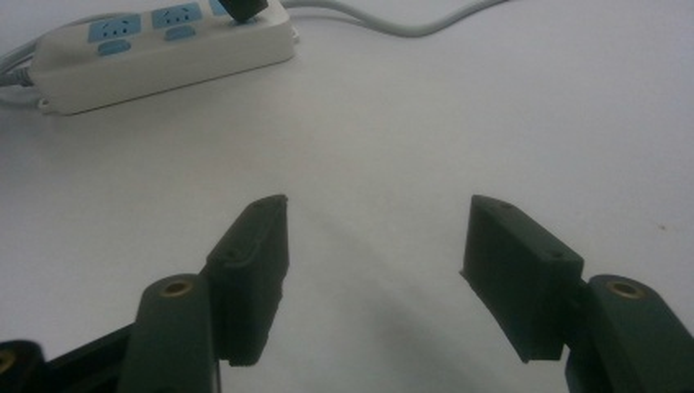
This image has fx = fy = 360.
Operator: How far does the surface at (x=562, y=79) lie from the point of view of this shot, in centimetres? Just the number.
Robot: 23.0
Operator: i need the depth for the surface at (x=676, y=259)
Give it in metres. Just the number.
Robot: 0.143
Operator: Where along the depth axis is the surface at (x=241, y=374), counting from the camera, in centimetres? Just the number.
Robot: 12.5
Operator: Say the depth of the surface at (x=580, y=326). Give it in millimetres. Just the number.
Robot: 65
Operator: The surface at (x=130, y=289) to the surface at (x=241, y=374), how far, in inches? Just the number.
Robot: 2.5
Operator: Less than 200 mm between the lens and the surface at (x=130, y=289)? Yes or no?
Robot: Yes.
